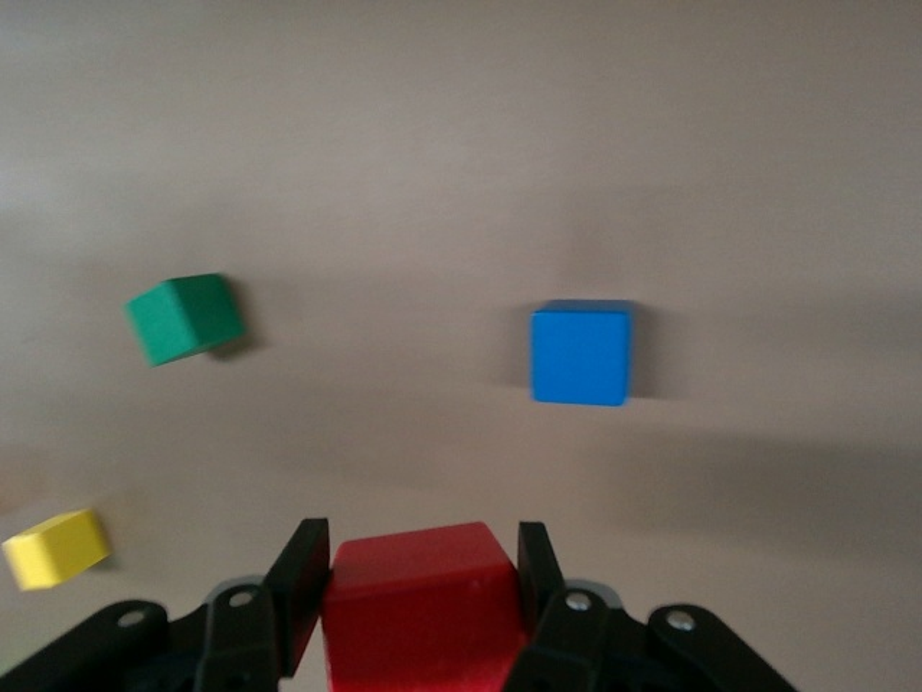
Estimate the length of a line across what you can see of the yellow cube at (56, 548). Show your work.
Actual size ≈ 5.7 cm
Edges: (43, 522), (70, 577)
Size in the image = √((70 - 43)² + (577 - 522)²) = 61 px
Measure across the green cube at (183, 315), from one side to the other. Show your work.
Actual size ≈ 5.1 cm
Edges: (170, 280), (197, 352)
Size in the image = √((197 - 170)² + (352 - 280)²) = 77 px
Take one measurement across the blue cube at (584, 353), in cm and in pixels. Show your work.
Actual size ≈ 4.9 cm
Edges: (532, 353), (630, 353)
Size in the image = 630 - 532 = 98 px
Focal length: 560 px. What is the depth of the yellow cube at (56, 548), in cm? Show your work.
Distance = focal length × actual size / size in the image = 560 × 5.7 / 61 = 52.3 cm
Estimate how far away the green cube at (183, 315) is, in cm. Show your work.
Distance = focal length × actual size / size in the image = 560 × 5.1 / 77 = 37.1 cm
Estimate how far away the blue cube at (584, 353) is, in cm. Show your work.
Distance = focal length × actual size / size in the image = 560 × 4.9 / 98 = 28.0 cm
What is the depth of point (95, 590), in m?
0.55
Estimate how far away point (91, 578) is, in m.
0.55
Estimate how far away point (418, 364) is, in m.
0.38
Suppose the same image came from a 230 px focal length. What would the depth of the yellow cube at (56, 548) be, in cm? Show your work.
Distance = focal length × actual size / size in the image = 230 × 5.7 / 61 = 21.5 cm
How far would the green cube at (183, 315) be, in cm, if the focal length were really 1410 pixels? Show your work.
Distance = focal length × actual size / size in the image = 1410 × 5.1 / 77 = 93.4 cm
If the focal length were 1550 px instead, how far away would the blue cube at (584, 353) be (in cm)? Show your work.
Distance = focal length × actual size / size in the image = 1550 × 4.9 / 98 = 77.5 cm
